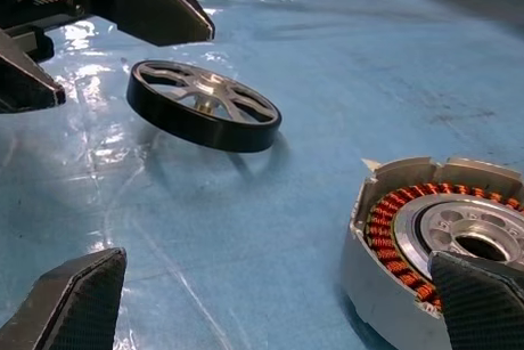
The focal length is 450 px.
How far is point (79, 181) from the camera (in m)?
0.214
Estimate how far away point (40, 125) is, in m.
0.254
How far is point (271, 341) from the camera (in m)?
0.151
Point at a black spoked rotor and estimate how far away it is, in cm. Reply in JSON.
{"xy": [181, 110], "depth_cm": 20.7}
